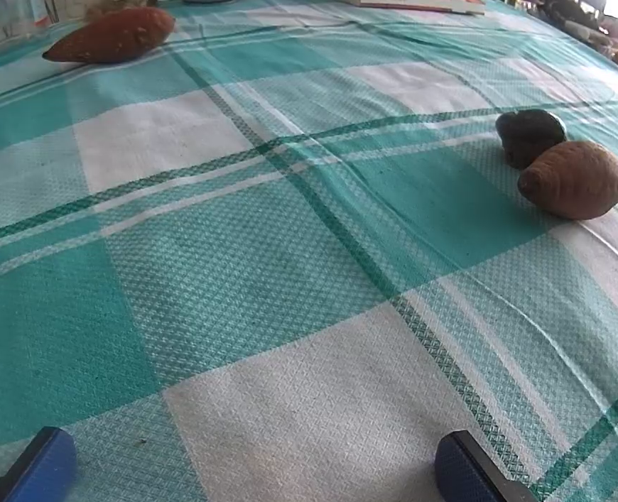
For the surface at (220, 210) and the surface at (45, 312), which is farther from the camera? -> The surface at (220, 210).
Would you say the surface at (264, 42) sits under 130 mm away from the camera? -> No.
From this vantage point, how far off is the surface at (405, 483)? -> Roughly 102 mm.
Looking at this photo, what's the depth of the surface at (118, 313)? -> Roughly 130 mm.
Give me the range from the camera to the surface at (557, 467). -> Roughly 107 mm.
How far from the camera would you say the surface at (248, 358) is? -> Roughly 125 mm.
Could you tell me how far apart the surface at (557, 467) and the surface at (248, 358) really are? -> Roughly 103 mm.
